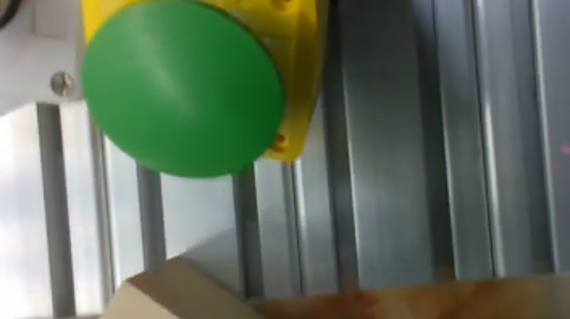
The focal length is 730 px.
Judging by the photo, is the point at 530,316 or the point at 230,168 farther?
the point at 530,316

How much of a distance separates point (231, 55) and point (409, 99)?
0.12m

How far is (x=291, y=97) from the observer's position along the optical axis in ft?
0.75

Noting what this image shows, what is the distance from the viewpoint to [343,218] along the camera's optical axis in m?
0.30

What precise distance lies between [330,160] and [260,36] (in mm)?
96

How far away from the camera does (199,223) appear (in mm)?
308

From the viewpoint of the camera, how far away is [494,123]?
0.966 feet

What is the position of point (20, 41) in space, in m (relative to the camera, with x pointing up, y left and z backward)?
(0.038, 0.085, -0.238)

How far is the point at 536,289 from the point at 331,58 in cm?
12.6

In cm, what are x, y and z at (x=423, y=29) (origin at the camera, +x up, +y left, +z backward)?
(5.3, -5.7, -29.6)

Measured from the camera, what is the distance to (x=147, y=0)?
200mm

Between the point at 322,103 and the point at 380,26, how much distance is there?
40 mm

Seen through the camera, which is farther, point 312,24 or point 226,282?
point 226,282

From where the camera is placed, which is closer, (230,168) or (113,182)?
(230,168)

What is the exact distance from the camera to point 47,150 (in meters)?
0.31

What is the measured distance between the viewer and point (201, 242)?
0.31 m

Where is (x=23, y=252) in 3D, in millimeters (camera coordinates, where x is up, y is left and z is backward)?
(-39, 110, -316)

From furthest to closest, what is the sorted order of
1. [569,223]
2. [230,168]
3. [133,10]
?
[569,223] > [230,168] > [133,10]

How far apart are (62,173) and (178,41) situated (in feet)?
0.45

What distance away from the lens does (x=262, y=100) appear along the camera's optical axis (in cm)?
20.9

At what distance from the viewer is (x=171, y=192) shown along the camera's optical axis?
0.31 meters

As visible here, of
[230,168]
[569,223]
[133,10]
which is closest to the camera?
[133,10]

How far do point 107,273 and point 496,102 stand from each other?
0.18m
